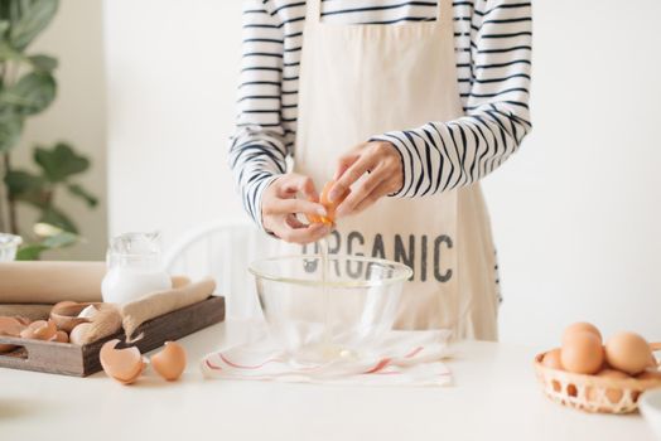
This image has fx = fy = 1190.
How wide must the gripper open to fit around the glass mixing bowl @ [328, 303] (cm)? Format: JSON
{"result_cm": 18}
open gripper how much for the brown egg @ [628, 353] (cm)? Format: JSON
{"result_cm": 4}
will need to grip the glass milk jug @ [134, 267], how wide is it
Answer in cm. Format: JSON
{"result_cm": 10}
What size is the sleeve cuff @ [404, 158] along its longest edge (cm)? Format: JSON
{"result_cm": 9}
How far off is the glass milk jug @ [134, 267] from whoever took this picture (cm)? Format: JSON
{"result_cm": 171}
